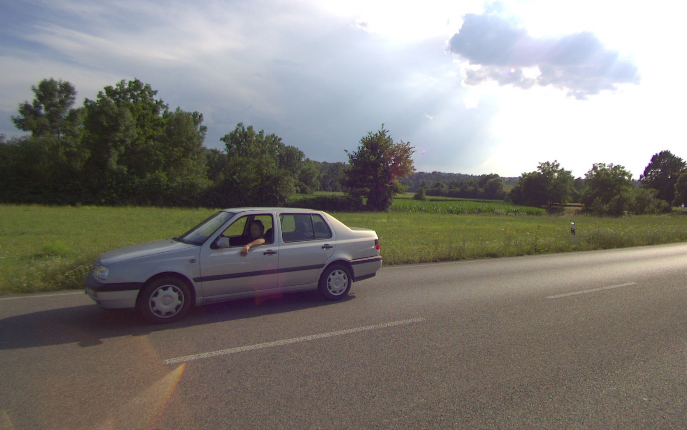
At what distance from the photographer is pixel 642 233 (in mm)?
18905

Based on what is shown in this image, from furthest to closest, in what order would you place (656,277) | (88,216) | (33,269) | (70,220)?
(88,216), (70,220), (656,277), (33,269)

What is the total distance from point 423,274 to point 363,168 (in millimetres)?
34113

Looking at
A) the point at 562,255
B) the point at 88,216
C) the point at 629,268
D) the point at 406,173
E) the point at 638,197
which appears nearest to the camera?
the point at 629,268

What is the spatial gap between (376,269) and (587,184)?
270ft

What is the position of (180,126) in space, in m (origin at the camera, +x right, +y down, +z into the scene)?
(-16.89, -8.83, 40.43)

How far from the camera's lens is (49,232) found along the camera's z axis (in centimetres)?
1238

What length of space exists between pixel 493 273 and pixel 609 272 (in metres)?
3.07

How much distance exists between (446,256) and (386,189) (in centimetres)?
3336

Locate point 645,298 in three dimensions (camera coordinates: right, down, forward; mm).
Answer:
(5167, 1375, 6448)

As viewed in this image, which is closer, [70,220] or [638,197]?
[70,220]

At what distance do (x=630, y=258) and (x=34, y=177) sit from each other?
140 feet

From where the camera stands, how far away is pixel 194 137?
41.0m

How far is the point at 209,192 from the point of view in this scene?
38.1 meters

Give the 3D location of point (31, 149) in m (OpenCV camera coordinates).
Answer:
(-26.90, -5.43, 33.96)

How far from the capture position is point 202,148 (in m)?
43.2

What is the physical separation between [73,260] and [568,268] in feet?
35.7

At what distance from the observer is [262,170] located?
39.6m

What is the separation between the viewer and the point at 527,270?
9.01 metres

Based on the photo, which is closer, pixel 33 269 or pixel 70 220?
pixel 33 269

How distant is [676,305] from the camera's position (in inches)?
238

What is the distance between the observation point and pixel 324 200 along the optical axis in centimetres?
4105

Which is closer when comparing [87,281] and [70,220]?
[87,281]
